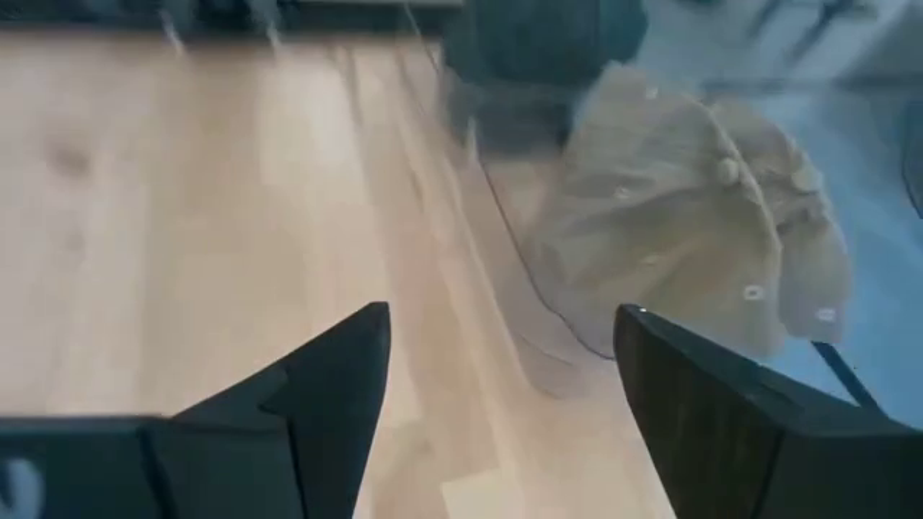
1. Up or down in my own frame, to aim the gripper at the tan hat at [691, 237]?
down
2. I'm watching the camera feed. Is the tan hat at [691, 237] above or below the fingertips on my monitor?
above
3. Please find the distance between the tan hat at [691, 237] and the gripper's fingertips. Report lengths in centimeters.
19.9
